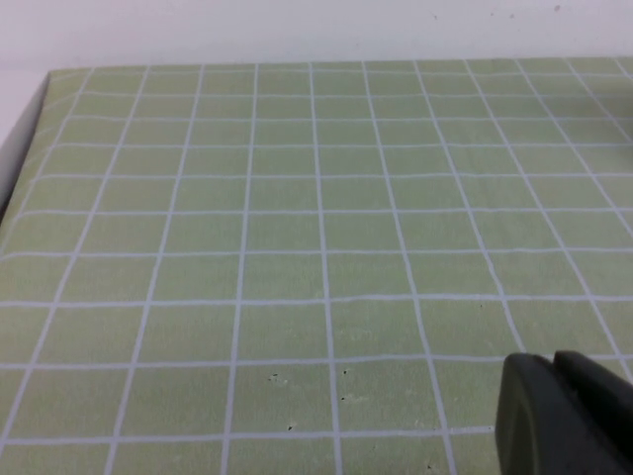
From the spot at (588, 269), how far is the spot at (152, 320), in mm? Digits only.
259
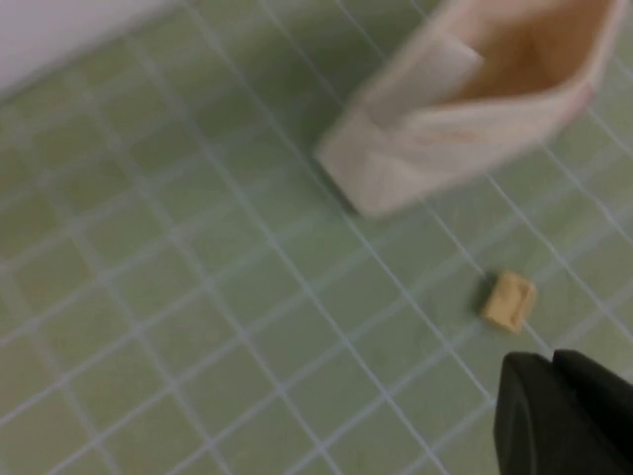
From the spot at (201, 340), how far is the spot at (253, 441), in mm? Digits only.
70
